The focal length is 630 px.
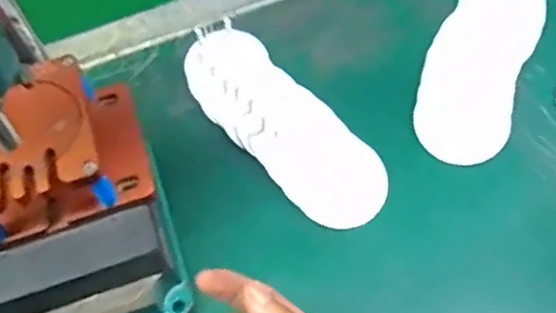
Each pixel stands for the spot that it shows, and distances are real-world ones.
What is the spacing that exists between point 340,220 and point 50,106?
0.629 feet

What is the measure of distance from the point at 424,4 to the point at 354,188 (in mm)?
181

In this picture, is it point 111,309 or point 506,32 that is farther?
point 506,32

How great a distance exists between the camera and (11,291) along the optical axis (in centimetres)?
33.7

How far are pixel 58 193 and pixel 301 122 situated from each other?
0.166 meters

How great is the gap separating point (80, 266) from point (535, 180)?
0.292 metres

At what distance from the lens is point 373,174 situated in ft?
1.376

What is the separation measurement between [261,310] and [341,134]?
160 mm

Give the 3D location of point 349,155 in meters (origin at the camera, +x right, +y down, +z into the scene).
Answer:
(0.049, -0.001, 0.424)

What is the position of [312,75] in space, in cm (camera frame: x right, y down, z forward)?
(2.6, -6.1, 47.3)

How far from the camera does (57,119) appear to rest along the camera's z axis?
348mm

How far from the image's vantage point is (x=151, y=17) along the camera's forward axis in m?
0.532

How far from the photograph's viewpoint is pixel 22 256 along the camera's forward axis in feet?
1.150

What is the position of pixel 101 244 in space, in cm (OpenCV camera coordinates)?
(-9.8, 4.9, 35.1)

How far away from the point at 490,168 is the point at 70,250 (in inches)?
10.78

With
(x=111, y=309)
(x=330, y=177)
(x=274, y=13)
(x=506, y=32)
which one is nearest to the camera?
(x=111, y=309)

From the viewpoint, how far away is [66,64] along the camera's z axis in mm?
362

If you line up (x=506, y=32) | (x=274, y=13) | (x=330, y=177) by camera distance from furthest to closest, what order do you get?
(x=274, y=13), (x=506, y=32), (x=330, y=177)

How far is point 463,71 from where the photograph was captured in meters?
0.458

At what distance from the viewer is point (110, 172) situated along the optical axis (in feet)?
1.194

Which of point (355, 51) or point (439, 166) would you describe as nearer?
point (439, 166)

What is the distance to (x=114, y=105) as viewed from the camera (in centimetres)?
38.6
